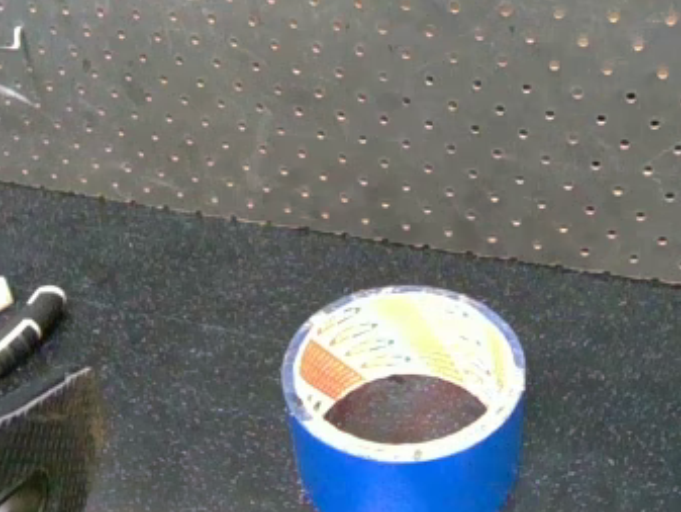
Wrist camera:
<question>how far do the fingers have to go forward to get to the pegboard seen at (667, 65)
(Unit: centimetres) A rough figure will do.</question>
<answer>24 cm</answer>
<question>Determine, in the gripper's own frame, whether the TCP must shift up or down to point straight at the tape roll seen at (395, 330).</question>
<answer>down</answer>
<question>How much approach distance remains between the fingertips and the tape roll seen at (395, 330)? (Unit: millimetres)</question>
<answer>152 mm</answer>
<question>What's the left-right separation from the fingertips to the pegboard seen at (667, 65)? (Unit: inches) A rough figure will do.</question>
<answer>right 5 in</answer>
